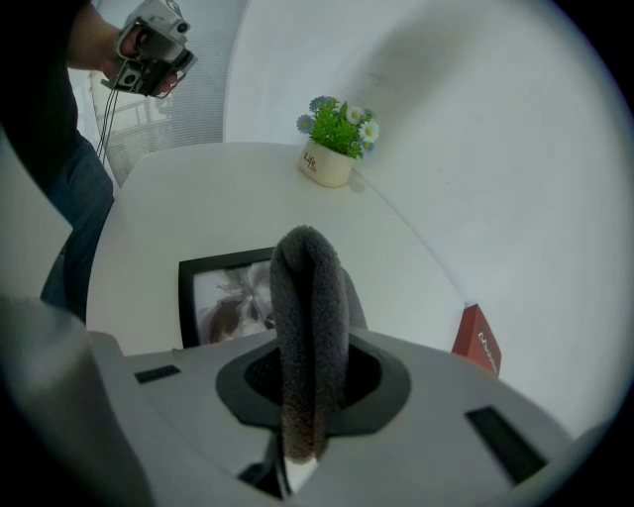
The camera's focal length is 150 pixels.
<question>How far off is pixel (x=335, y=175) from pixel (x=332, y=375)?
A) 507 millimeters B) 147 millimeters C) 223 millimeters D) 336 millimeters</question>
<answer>D)</answer>
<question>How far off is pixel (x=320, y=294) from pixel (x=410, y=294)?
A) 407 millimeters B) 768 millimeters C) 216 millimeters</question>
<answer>C)</answer>
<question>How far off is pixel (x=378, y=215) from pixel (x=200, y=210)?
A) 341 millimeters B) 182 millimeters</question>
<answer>A)</answer>
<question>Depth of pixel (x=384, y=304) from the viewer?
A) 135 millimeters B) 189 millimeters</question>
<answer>B)</answer>
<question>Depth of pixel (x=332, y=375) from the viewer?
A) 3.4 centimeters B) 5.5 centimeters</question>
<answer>B)</answer>
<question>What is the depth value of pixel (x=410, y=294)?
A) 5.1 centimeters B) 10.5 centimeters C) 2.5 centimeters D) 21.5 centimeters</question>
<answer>D)</answer>
